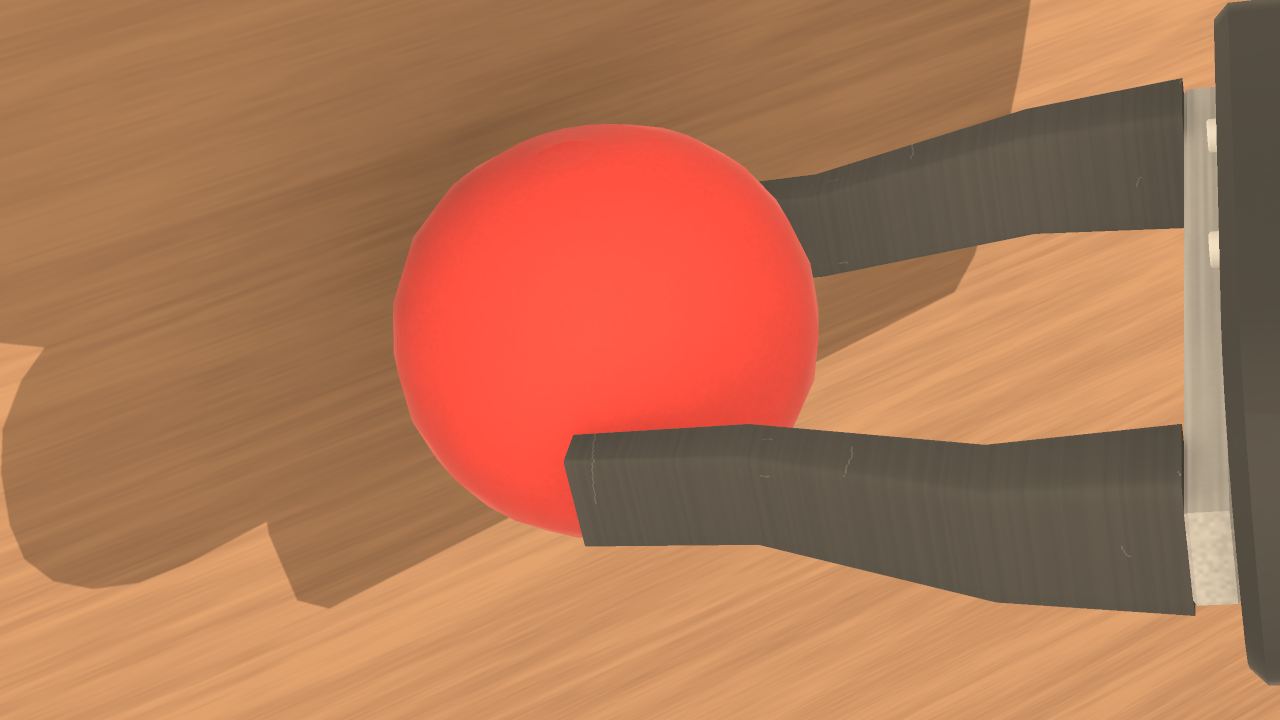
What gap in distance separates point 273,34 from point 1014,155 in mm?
120

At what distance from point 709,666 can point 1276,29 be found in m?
0.192

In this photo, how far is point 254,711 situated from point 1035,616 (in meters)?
0.213

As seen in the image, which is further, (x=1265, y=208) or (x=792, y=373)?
(x=792, y=373)

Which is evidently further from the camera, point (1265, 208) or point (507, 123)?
point (507, 123)

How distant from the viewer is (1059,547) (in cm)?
30.9

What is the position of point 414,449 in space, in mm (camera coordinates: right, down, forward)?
(-39, 15, 417)

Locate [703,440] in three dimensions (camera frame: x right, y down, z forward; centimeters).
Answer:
(0.9, 1.1, 33.5)

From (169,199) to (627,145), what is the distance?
0.224 feet

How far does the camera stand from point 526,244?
345mm

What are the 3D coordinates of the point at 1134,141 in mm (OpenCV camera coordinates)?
(79, -35, 387)

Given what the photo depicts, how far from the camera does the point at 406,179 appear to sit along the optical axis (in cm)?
38.6

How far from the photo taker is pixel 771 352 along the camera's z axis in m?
0.351

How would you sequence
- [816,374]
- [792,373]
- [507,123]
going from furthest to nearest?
[816,374] → [507,123] → [792,373]

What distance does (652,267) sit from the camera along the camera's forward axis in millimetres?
342

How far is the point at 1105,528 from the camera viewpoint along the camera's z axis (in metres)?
0.305

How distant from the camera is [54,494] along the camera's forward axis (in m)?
0.374

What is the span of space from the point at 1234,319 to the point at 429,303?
0.382 feet

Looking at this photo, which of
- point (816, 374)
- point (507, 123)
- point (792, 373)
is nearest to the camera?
point (792, 373)

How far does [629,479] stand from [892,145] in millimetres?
139

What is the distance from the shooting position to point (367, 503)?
416 millimetres

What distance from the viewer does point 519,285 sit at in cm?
34.3
